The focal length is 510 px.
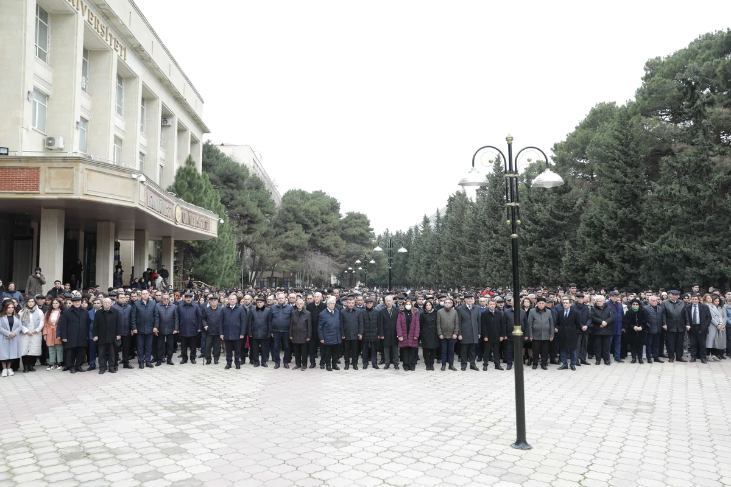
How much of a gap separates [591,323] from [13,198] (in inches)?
687

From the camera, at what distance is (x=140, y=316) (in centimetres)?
1239

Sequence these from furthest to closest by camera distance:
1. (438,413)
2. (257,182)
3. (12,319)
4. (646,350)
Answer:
(257,182) > (646,350) > (12,319) > (438,413)

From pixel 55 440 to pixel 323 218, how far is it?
50.7 m

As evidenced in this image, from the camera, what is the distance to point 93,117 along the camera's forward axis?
23.5 meters

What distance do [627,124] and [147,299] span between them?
80.9ft

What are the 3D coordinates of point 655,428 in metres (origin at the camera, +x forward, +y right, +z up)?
(7.30, 4.12, -2.63)

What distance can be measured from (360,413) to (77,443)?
3.91 meters

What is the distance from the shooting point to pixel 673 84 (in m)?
26.0

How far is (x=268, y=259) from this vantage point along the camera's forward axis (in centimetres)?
4641

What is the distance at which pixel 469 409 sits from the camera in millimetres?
8375

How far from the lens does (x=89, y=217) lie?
68.6ft

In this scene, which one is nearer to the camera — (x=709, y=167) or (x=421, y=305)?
(x=421, y=305)

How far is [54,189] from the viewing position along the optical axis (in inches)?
636

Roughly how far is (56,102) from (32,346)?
12187 millimetres

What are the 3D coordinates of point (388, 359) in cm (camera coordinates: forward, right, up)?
(1280, 58, -289)

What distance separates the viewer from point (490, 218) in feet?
139

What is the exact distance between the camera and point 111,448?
6.32 metres

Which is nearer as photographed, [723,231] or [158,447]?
[158,447]

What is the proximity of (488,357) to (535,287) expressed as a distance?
2250cm

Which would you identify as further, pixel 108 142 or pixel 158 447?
pixel 108 142

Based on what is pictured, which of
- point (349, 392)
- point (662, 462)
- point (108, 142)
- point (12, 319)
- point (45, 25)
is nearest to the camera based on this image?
point (662, 462)

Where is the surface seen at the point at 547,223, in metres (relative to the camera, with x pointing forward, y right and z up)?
(33.72, 11.97, 1.34)
